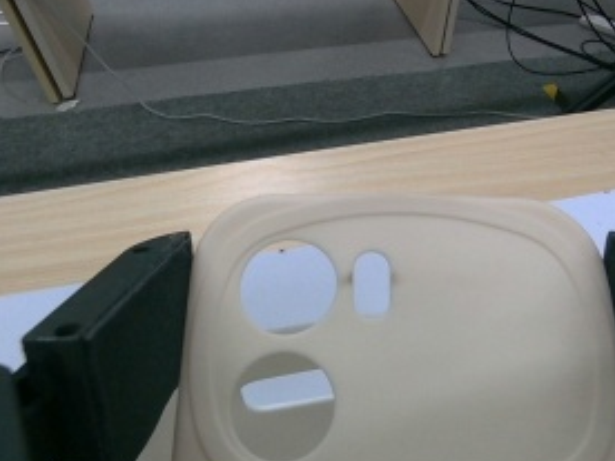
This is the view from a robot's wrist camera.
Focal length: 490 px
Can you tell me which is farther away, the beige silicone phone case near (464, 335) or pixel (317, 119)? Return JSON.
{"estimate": "pixel (317, 119)"}
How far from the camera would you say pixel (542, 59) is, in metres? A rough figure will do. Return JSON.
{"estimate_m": 1.6}
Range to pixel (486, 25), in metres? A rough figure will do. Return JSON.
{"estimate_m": 1.7}
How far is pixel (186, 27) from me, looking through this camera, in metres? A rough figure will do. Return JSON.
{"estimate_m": 1.8}
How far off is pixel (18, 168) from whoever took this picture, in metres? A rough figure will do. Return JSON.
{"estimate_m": 1.4}
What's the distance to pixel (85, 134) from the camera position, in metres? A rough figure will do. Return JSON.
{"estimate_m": 1.4}
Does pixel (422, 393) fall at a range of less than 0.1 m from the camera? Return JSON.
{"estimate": true}
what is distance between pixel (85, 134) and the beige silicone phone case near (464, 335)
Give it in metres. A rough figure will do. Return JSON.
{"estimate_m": 1.5}
